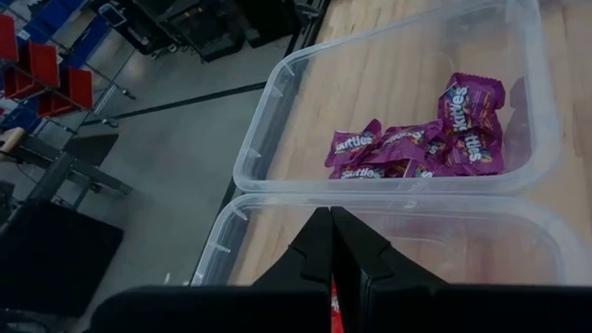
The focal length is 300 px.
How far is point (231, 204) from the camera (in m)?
0.278
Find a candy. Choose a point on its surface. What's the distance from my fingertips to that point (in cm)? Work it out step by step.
Where the fingertips would meet: pixel (325, 221), depth: about 11.0 cm
Candy: pixel (352, 144), depth: about 39.5 cm
Forward = object depth - fingertip depth = 39.5 - 11.0 = 28.5 cm
Right of the fingertips: about 6.2 cm
Down from the fingertips: about -5.1 cm
Total distance = sqrt(forward^2 + right^2 + down^2) = sqrt(28.5^2 + 6.2^2 + (-5.1)^2) = 29.6 cm
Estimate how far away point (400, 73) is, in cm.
46.0
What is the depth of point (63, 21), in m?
3.389
